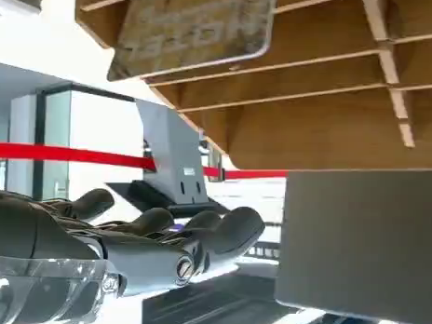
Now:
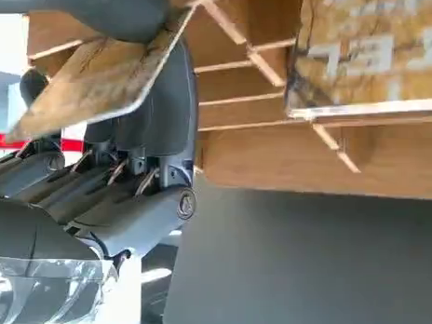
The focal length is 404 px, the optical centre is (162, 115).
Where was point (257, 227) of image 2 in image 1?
[361, 205]
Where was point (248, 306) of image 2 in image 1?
[360, 272]
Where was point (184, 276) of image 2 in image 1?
[292, 251]
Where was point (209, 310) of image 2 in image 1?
[321, 278]
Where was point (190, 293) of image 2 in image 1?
[299, 265]
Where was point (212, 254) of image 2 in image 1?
[318, 230]
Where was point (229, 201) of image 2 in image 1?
[330, 184]
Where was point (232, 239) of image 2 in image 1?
[337, 216]
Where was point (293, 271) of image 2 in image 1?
[402, 240]
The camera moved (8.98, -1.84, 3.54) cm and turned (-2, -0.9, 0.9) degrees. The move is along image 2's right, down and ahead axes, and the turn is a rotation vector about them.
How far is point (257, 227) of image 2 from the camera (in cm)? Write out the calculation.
Same point in image 1: (361, 205)
Lens distortion: small
With the camera's turn undone = (361, 205) rotated by (2, 0.9, -0.9) degrees = (369, 188)
Parallax in x = 369 − 257 = 112 px
Pixels from centre = 369 − 162 = 207 px
Depth = (focal length × move right − pixels from centre × move ahead) / parallax = (404 × 8.98 − 207 × 3.54) / 112 = (3627.92 − 732.78) / 112 = 2895.14 / 112 = 25.8 cm
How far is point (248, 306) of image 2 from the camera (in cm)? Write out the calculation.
Same point in image 1: (360, 272)
Lens distortion: small
With the camera's turn undone = (360, 272) rotated by (2, 0.9, -0.9) degrees = (368, 254)
Parallax in x = 368 − 248 = 120 px
Pixels from centre = 368 − 162 = 206 px
Depth = (focal length × move right − pixels from centre × move ahead) / parallax = (404 × 8.98 − 206 × 3.54) / 120 = (3627.92 − 729.24) / 120 = 2898.68 / 120 = 24.2 cm
